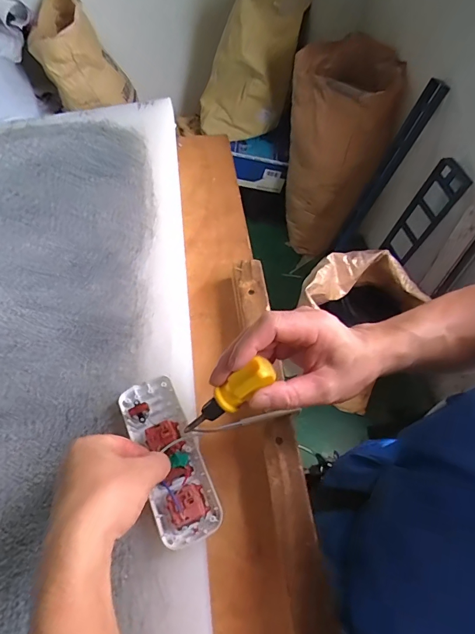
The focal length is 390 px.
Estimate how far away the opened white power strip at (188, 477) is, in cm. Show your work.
Edges: (144, 382), (196, 541)
Physical size parallel to the image plane ≈ 16.3 cm
Apparent size = sqrt((196 - 144)^2 + (541 - 382)^2) = 167 px
Distance from the camera = focal length * physical size / apparent size = 390 * 16.3 / 167 = 38.1 cm
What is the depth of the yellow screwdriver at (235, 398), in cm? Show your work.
Edges: (184, 430), (271, 363)
Physical size parallel to the image plane ≈ 8.7 cm
Apparent size = sqrt((271 - 184)^2 + (430 - 363)^2) = 110 px
Distance from the camera = focal length * physical size / apparent size = 390 * 8.7 / 110 = 30.8 cm
